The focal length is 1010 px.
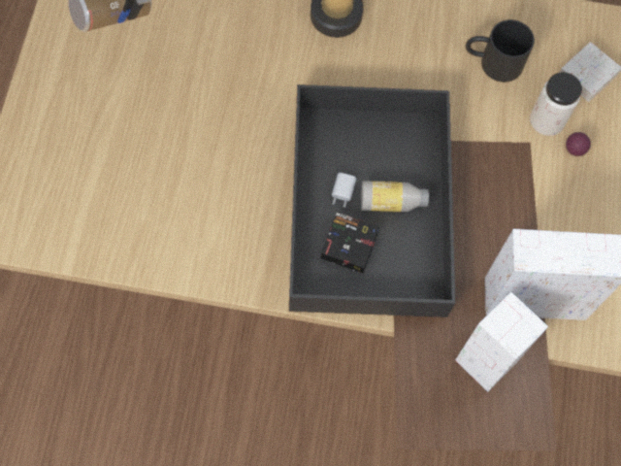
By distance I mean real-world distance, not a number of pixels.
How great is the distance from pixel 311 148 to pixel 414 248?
0.825 feet

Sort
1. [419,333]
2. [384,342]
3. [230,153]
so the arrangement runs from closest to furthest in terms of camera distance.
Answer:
[419,333], [230,153], [384,342]

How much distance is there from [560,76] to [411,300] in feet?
1.514

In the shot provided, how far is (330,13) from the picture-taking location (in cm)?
180.4

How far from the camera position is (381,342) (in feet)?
7.588

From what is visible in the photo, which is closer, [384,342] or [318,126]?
[318,126]

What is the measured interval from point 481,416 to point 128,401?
3.097 ft

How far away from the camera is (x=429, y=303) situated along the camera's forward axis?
5.187 feet

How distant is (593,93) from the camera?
1.781m

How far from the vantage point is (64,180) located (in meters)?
1.717

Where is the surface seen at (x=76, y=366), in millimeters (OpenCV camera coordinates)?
(-527, 300, 2269)

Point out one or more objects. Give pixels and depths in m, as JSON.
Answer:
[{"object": "box", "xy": [349, 243], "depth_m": 1.656}]

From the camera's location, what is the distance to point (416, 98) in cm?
173.7

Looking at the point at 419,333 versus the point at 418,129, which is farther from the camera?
the point at 418,129

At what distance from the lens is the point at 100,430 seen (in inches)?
87.28

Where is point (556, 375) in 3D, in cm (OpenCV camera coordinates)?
(56.0, 32.4, 229.7)

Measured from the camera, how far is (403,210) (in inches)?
66.30

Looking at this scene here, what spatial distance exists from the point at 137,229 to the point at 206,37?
0.391 m
